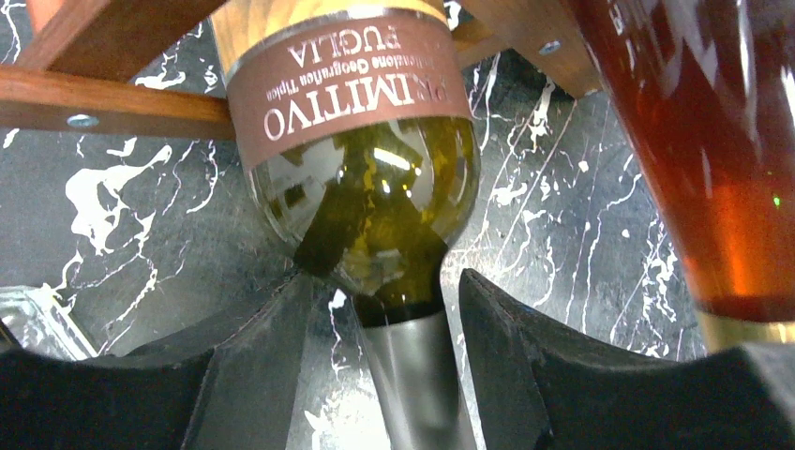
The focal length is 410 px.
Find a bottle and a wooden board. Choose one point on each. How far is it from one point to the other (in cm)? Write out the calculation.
Bottle: at (349, 105), depth ≈ 9.9 cm
Wooden board: at (42, 96), depth ≈ 9.7 cm
Difference across the image ≈ 7.4 cm
Depth difference = 9.9 − 9.7 = 0.2 cm
Straight-line distance = √(difference across the image² + depth difference²) = √(7.4² + 0.2²) = 7.4 cm
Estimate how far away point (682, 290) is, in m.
0.25
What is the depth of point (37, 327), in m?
0.18
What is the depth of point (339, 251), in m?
0.11
